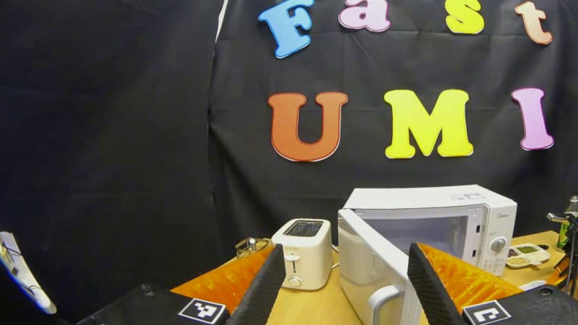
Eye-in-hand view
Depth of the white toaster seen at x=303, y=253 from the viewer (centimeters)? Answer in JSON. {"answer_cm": 52.7}
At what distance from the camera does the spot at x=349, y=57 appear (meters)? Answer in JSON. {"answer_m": 0.928}
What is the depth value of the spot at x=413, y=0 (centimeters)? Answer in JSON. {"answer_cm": 83.3}
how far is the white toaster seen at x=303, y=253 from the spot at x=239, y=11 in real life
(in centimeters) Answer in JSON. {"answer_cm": 115.8}
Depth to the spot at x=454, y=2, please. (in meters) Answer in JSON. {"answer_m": 0.760}
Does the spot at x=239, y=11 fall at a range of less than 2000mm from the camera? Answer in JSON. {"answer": true}
